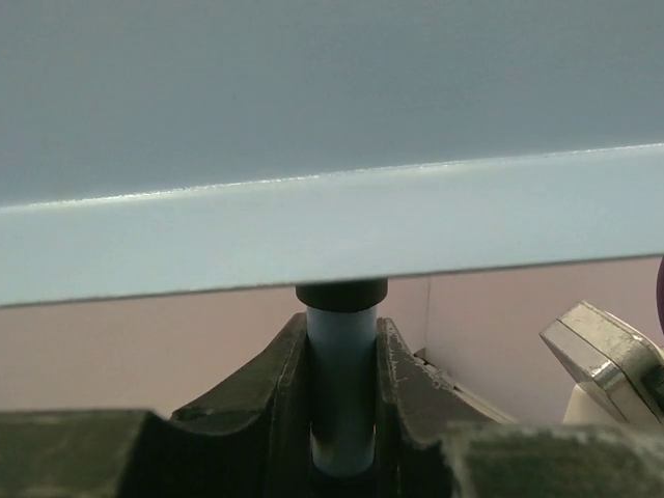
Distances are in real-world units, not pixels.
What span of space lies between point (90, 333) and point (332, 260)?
1.650 feet

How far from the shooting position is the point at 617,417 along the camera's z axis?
5.89 inches

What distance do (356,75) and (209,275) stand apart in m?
0.041

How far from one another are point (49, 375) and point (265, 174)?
1.680 feet

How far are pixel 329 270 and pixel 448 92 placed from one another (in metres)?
0.036

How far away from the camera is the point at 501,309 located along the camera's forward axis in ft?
2.132

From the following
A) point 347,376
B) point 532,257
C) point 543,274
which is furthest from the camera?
point 543,274

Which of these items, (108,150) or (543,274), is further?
(543,274)

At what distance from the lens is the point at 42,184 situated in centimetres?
8.4

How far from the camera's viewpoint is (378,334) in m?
0.117

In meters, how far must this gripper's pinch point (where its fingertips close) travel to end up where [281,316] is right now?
0.489

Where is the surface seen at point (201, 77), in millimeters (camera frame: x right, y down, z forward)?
(-22, -29, 78)

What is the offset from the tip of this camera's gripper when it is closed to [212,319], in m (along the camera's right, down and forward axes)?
(-0.153, 0.062, 0.421)

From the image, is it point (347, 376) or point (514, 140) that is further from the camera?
point (347, 376)

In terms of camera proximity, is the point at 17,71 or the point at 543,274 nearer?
the point at 17,71

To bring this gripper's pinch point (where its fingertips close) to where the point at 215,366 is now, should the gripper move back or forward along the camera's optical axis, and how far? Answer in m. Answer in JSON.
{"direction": "forward", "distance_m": 0.440}

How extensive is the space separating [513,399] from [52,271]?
703 millimetres

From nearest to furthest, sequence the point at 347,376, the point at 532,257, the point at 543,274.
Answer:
the point at 532,257 < the point at 347,376 < the point at 543,274

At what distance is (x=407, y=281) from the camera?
0.748 m

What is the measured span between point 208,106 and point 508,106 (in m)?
0.051

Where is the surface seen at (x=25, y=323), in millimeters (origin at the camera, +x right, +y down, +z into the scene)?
(-299, 73, 461)

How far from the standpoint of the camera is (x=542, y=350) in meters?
0.602

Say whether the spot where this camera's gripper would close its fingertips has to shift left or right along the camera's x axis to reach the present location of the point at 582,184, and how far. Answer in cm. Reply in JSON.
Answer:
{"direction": "right", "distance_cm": 3.5}

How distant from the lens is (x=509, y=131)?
0.072 meters

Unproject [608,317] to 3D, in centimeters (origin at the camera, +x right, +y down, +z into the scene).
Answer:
(10.2, 2.5, 15.6)

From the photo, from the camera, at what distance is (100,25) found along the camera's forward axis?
3.09 inches

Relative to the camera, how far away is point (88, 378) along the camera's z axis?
506 mm
